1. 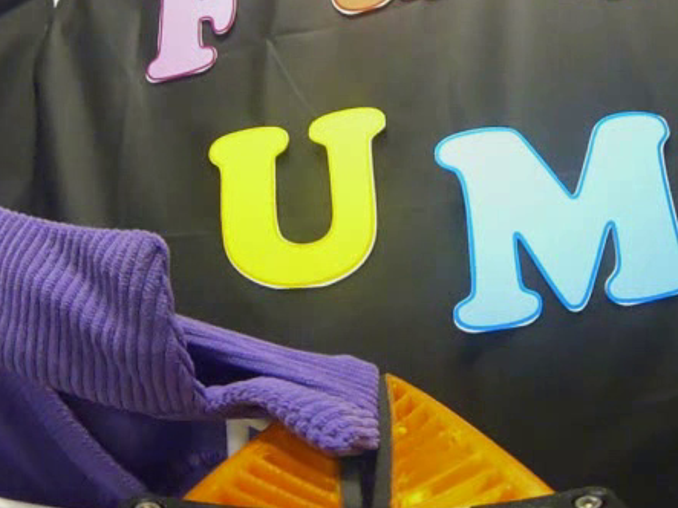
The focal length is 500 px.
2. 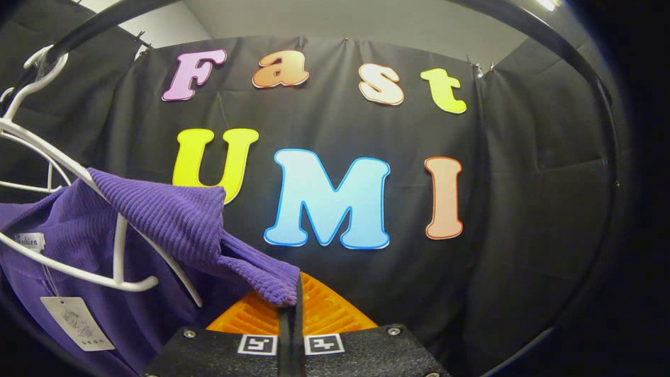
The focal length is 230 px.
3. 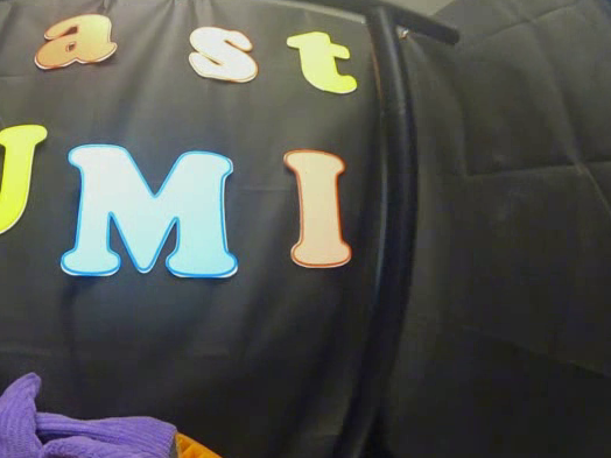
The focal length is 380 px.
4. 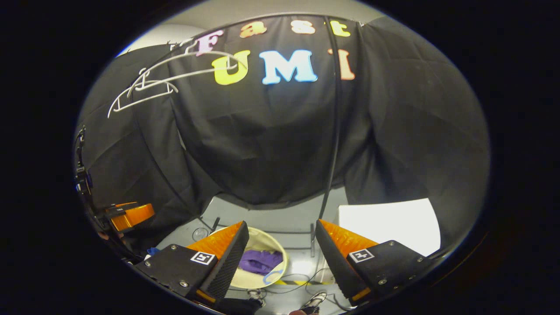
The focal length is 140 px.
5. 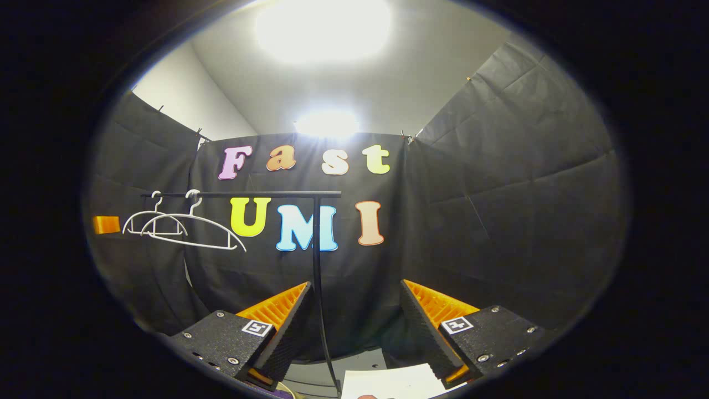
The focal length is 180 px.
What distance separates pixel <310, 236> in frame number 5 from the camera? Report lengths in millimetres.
~994 millimetres
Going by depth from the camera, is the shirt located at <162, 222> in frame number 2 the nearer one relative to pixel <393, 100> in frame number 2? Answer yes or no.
yes
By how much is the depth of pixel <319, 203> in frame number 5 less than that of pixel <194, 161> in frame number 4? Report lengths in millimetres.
610 millimetres
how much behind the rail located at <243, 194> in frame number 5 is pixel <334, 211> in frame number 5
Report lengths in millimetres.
~661 millimetres
